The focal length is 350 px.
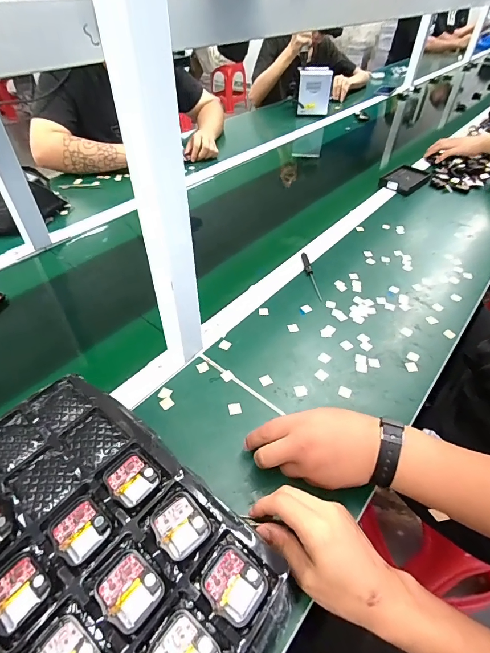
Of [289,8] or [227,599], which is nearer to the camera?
[227,599]

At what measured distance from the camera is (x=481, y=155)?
1.064 m

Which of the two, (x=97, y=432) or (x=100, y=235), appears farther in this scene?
(x=100, y=235)

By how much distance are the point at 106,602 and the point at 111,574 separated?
1.6 centimetres

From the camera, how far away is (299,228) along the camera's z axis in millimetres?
828

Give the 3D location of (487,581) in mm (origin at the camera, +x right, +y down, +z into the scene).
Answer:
(652, 686, 950)

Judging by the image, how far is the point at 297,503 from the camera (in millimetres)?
330

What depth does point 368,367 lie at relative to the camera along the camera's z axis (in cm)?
54.4

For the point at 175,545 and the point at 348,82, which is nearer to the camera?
the point at 175,545

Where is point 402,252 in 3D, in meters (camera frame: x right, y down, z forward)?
(0.342, -0.161, 0.766)

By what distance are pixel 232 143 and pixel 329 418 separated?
1753mm

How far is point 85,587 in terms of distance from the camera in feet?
0.818

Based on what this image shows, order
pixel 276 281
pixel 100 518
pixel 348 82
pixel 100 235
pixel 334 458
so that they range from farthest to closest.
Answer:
pixel 348 82 > pixel 100 235 > pixel 276 281 > pixel 334 458 > pixel 100 518

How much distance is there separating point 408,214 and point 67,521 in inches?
36.82

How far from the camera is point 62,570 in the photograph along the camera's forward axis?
0.255 metres

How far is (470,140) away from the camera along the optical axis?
40.95 inches

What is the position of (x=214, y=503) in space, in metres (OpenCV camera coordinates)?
(-0.025, 0.144, 0.287)

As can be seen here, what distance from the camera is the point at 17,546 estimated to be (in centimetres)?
26.9

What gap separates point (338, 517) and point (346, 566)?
3.7 cm

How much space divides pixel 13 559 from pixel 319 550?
0.239m

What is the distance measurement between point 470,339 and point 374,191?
45.4 centimetres

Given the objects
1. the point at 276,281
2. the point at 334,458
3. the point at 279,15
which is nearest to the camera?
the point at 334,458

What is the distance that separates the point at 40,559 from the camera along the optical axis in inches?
10.40
